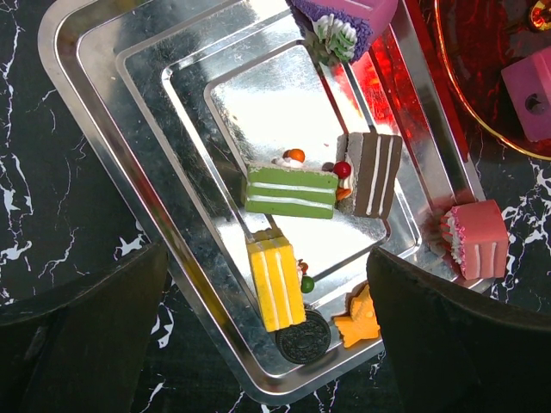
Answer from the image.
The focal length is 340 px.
In the direction the gripper is pointing, how far off is the silver tray at (182, 90)?
Answer:
Close to 14 centimeters.
Is the TCP nearer the black cookie at (303, 343) or the yellow sweet at (272, 261)?
Answer:
The answer is the yellow sweet.
Sideways move to line up with the silver tray at (182, 90), please.
Answer:
Estimate: 6 centimeters left.
